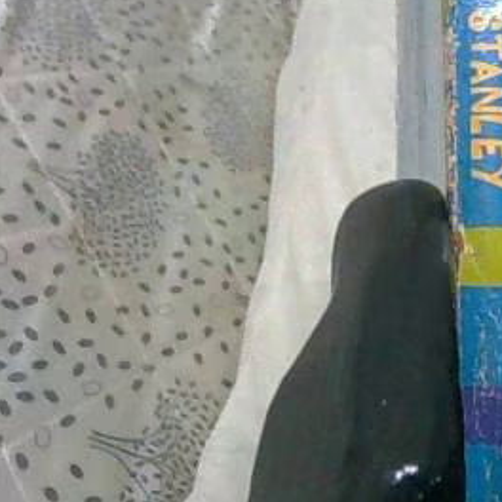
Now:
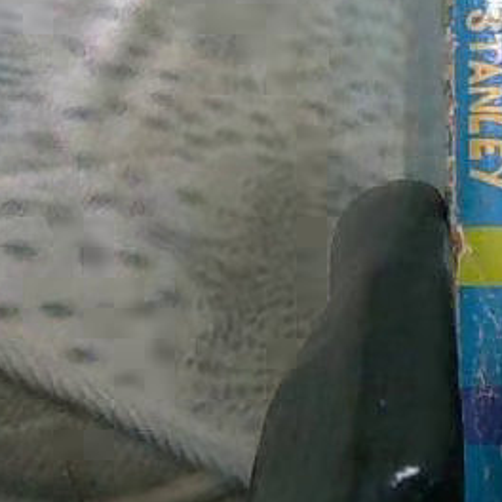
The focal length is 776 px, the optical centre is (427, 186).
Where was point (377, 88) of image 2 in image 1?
[20, 180]
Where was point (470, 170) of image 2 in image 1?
moved
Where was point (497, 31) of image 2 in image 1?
moved
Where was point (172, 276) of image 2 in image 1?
out of view
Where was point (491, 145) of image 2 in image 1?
moved
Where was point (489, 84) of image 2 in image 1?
moved
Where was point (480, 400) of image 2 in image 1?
moved
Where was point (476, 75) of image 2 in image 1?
moved
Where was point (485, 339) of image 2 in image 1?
moved
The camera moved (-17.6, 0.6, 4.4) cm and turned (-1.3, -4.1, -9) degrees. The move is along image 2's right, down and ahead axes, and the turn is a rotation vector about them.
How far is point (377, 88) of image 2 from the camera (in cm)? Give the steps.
Same point in image 1: (20, 180)
Lens distortion: small
With the camera's turn undone = (20, 180) rotated by (1.3, 4.1, 9) degrees = (95, 106)
Shift in x = 95 - 377 = -282 px
Pixels from centre = 95 - 427 = -332 px
Depth = (focal length * move right - pixels from centre * move ahead) / shift = (776 * (-17.6) - (-332) * 4.4) / (-282) = (-13657.6 - (-1460.8)) / (-282) = -12196.8 / (-282) = 43.3 cm
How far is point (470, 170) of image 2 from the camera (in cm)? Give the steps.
Same point in image 1: it moved, so can't triangulate
Estimated depth ~ 8.6 cm
